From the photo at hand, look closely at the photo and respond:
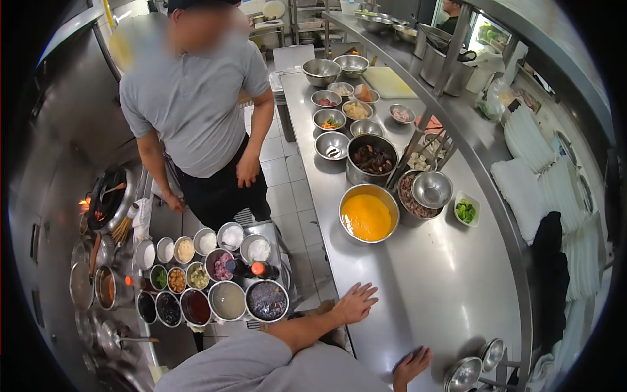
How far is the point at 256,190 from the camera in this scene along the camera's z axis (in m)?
1.20

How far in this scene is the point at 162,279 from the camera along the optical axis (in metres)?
0.69

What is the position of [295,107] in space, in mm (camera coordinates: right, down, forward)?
(-121, -507, 1072)

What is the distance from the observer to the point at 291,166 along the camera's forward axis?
6.491ft

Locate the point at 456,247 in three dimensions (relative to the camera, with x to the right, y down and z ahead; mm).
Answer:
(596, 216, 678)

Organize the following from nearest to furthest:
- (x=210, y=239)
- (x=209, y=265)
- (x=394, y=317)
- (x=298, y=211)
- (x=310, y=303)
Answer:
(x=394, y=317)
(x=209, y=265)
(x=210, y=239)
(x=310, y=303)
(x=298, y=211)

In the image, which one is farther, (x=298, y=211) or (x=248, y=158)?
(x=298, y=211)

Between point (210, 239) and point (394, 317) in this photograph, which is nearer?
point (394, 317)

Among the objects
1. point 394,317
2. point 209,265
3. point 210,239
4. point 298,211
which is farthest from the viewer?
point 298,211

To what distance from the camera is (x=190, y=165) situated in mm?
613

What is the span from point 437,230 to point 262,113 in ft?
2.75

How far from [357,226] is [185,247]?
0.76 metres

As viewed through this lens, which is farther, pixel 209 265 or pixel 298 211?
pixel 298 211

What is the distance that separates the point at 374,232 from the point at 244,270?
48.3 cm

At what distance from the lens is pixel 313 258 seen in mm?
1553

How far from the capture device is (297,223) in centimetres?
168.4

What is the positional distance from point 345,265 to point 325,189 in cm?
30.1

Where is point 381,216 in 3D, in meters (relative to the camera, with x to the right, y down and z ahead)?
(0.228, 0.071, 0.672)

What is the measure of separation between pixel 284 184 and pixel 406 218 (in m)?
1.36

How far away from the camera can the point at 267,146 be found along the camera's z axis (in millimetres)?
2116

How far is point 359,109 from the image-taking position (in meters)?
0.94

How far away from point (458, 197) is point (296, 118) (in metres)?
0.91

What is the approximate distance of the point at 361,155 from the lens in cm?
78.6
